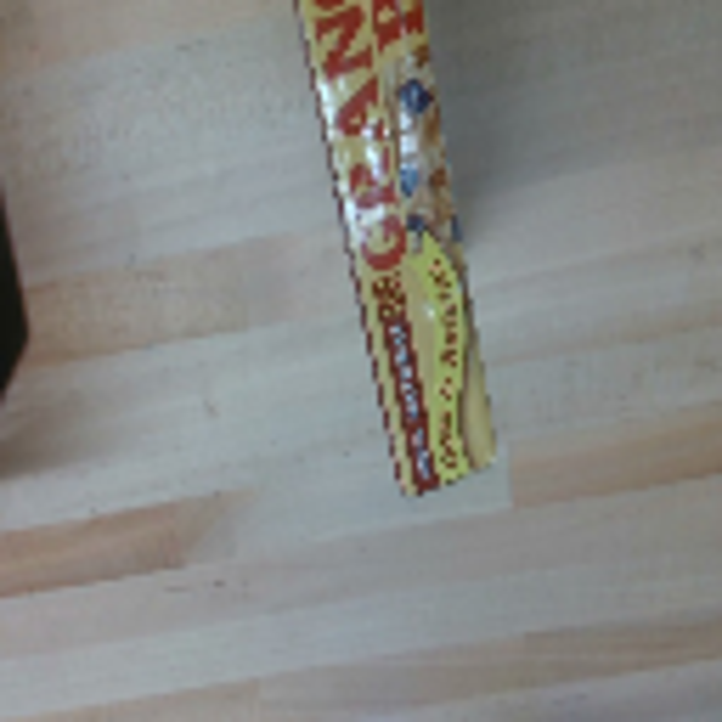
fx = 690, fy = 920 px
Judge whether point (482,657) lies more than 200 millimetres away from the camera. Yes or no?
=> Yes.
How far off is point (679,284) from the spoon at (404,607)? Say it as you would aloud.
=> Can't see any spoon.
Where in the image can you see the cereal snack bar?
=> (414,267)
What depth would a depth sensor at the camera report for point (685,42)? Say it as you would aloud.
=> Three hundred sixteen millimetres.
